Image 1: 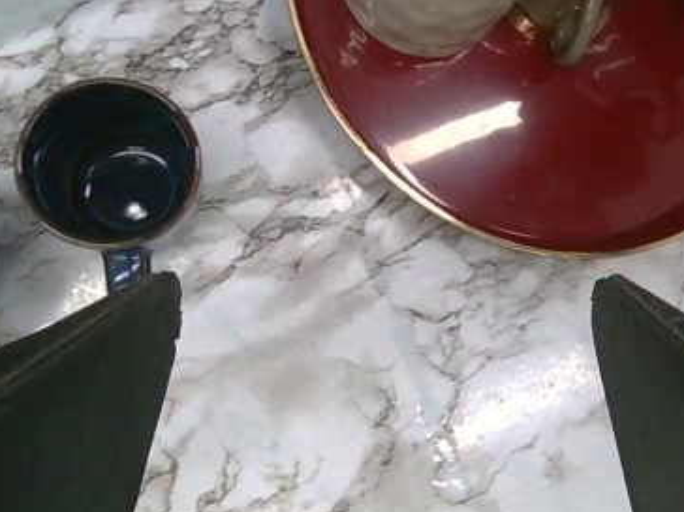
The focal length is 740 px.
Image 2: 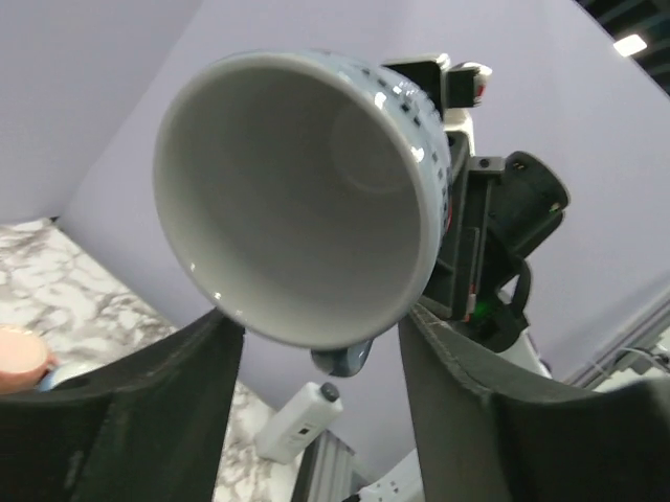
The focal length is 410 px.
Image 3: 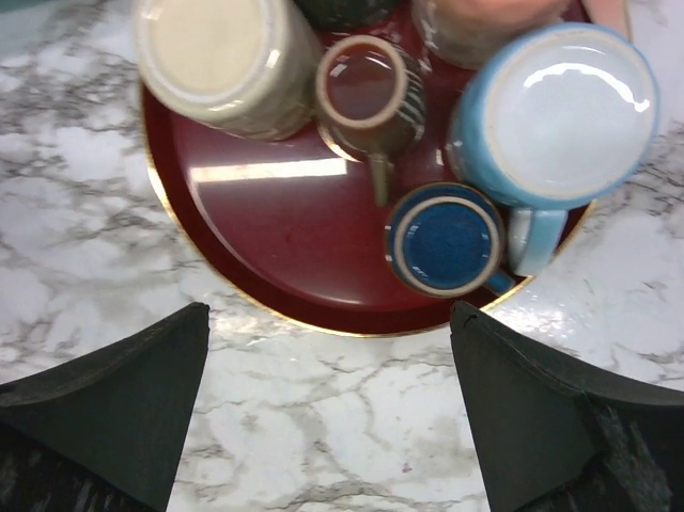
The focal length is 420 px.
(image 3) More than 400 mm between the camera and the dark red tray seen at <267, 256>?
No
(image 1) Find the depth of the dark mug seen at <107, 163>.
Depth: 330 mm.
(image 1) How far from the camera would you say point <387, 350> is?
366 mm, roughly.
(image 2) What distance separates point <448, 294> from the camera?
Roughly 202 mm.
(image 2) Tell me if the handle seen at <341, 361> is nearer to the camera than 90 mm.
No
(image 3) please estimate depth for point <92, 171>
Roughly 319 mm.
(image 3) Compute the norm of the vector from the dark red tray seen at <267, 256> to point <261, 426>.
Roughly 141 mm.
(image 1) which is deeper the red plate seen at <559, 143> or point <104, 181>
I think the red plate seen at <559, 143>.
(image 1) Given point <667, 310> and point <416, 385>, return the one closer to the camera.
It's point <667, 310>.
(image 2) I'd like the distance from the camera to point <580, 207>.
Maybe 752 mm.
